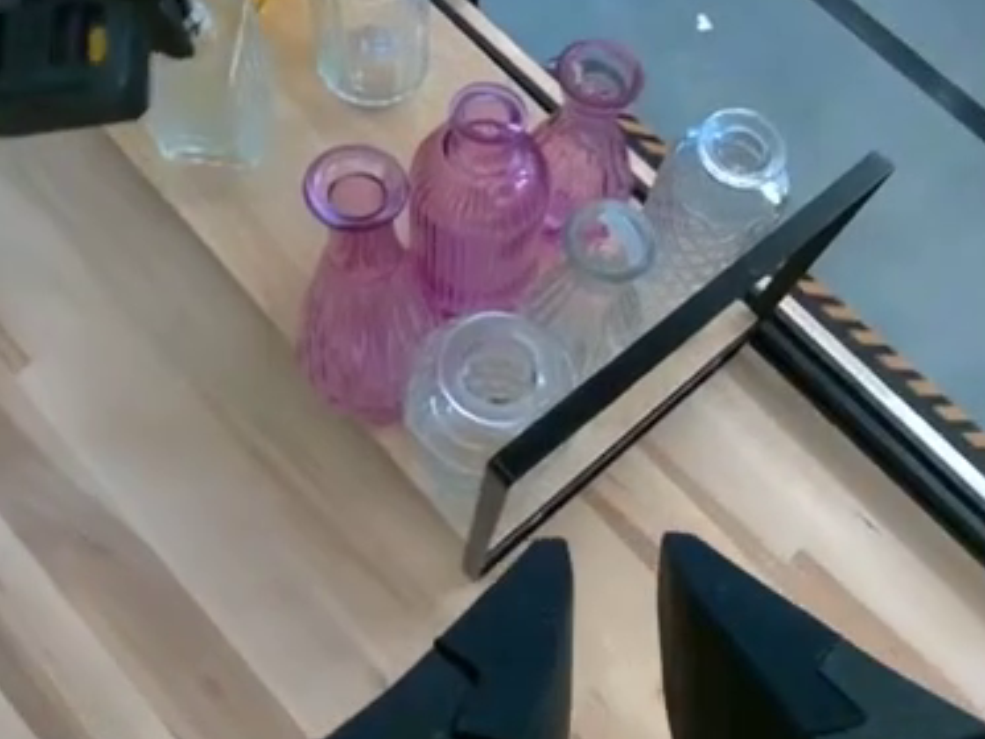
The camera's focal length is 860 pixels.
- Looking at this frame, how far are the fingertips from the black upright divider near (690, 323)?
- 20.0 centimeters
